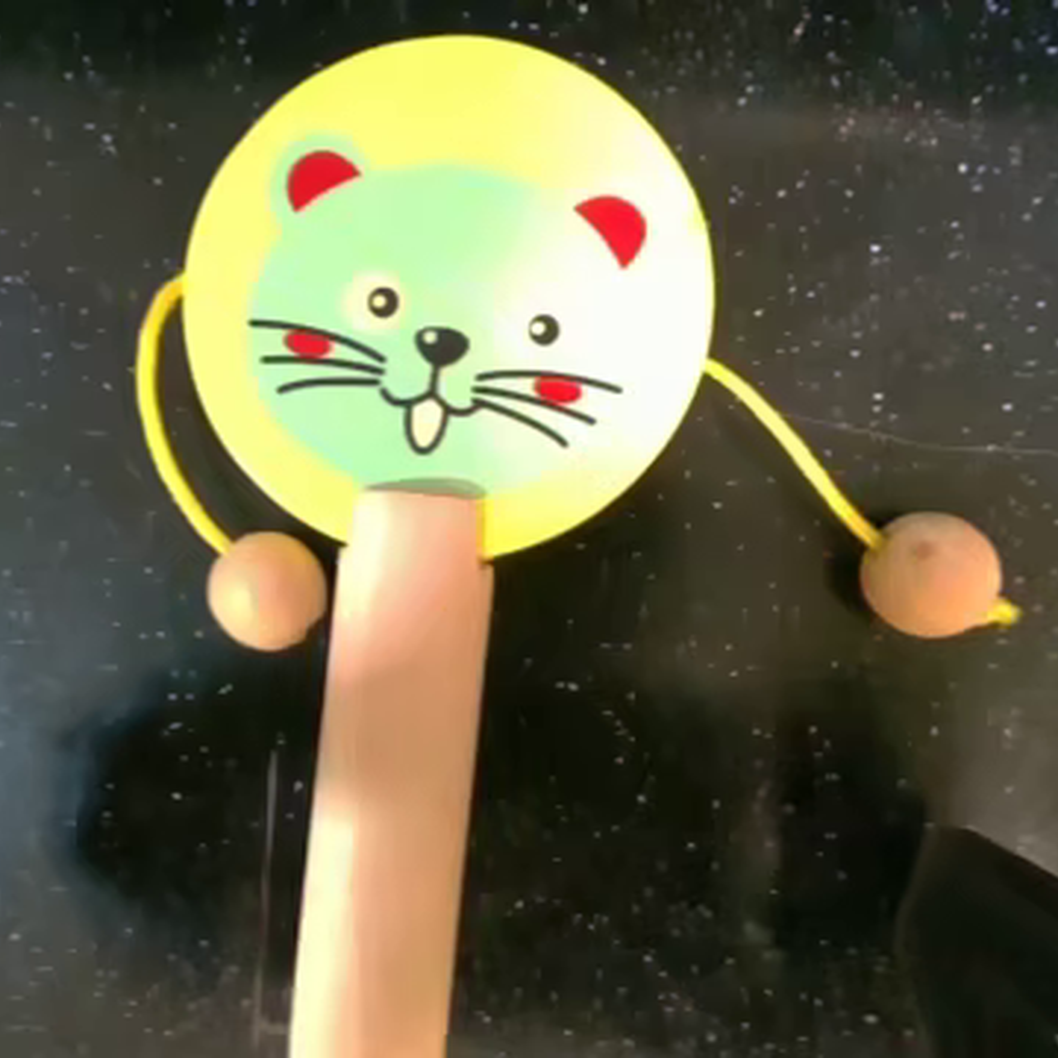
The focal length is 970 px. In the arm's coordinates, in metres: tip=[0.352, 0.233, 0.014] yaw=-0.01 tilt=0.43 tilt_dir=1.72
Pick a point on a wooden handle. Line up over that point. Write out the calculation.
Wooden handle: pixel (398, 794)
Where the gripper would land: (450, 833)
Error right in the image ~ -0.003 m
Error up in the image ~ 0.009 m
Image right, in the arm's axes = (cos(yaw), sin(yaw)) = (cos(-0.01), sin(-0.01)) = (1.000, -0.010)
Image up, in the arm's axes = (-sin(yaw), cos(yaw)) = (0.010, 1.000)
Move = error right * image right + error up * image up = -0.003 * (1.000, -0.010) + 0.009 * (0.010, 1.000) = (-0.003, 0.009) m
Goal = tip + move = (0.352, 0.233) + (-0.003, 0.009) = (0.349, 0.242) m
Distance to move = sqrt((-0.003)**2 + 0.009**2) = 0.009 m
Lined up before moving (within 0.02 m)? 0.009 < 0.02, so yes
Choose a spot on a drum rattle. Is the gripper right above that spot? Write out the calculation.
Drum rattle: pixel (448, 295)
Where the gripper would land: (450, 833)
Error right in the image ~ 0.000 m
Error up in the image ~ 0.052 m
Image right, in the arm's axes = (cos(yaw), sin(yaw)) = (cos(-0.01), sin(-0.01)) = (1.000, -0.010)
Image up, in the arm's axes = (-sin(yaw), cos(yaw)) = (0.010, 1.000)
Move = error right * image right + error up * image up = 0.000 * (1.000, -0.010) + 0.052 * (0.010, 1.000) = (0.001, 0.052) m
Goal = tip + move = (0.352, 0.233) + (0.001, 0.052) = (0.353, 0.285) m
Distance to move = sqrt(0.001**2 + 0.052**2) = 0.052 m
Lined up (within 0.02 m)? 0.052 >= 0.02, so no
